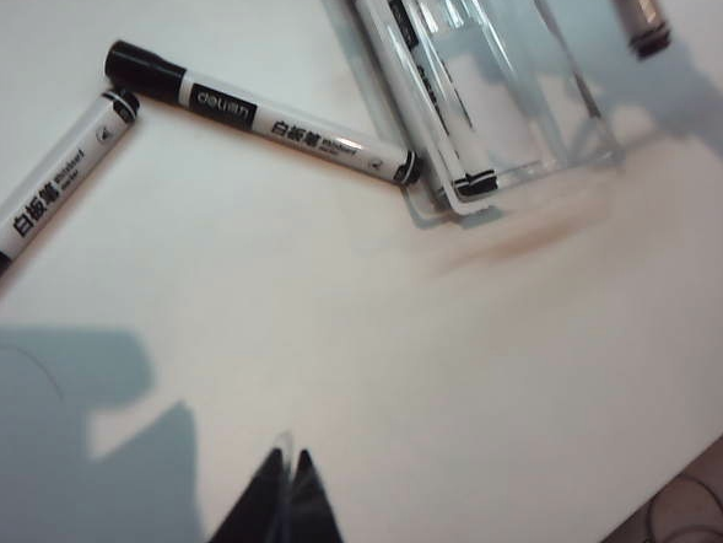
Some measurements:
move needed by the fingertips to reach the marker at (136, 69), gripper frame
7.9 cm to the left, 3.2 cm up, 17.7 cm forward
